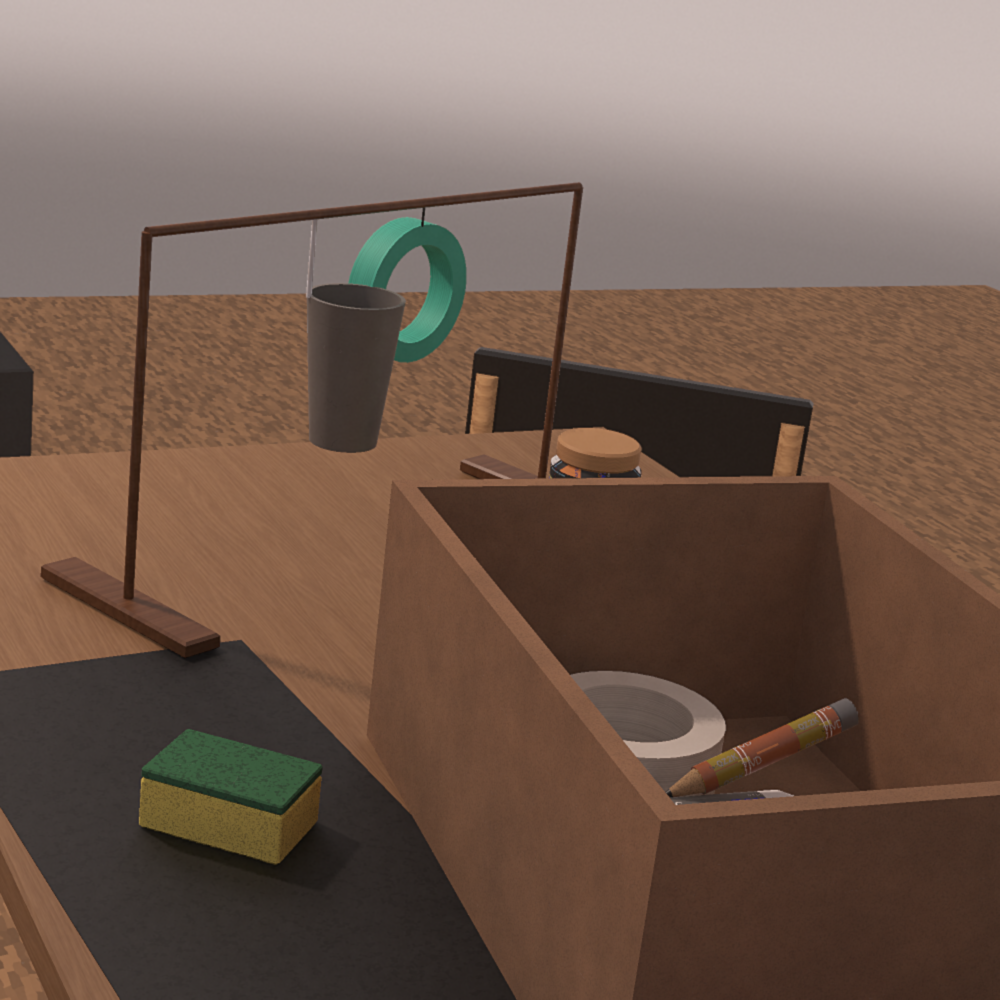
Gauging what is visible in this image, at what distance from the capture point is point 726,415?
2346 millimetres

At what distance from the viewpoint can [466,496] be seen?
1.149m

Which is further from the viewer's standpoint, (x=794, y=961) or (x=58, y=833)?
(x=58, y=833)

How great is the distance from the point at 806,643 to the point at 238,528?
477 millimetres

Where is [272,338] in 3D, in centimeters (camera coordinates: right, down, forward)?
(-63.7, -45.2, 538.8)

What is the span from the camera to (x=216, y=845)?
1052 mm

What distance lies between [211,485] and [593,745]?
30.96 inches

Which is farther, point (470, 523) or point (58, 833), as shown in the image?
point (470, 523)

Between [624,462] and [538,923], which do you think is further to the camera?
[624,462]

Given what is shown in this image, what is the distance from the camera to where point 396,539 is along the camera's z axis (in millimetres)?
1135

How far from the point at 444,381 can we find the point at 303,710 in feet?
13.094

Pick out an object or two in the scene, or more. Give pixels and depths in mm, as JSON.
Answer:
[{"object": "marker", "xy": [767, 749], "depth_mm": 1075}, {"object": "cup", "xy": [350, 362], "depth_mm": 1362}]

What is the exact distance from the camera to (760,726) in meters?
1.268

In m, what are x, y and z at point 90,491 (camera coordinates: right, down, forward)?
(-0.328, -0.007, 1.540)

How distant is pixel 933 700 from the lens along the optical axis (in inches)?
44.12

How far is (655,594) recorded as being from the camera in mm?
1218

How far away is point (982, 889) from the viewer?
866 mm

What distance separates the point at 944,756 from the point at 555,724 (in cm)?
31.5
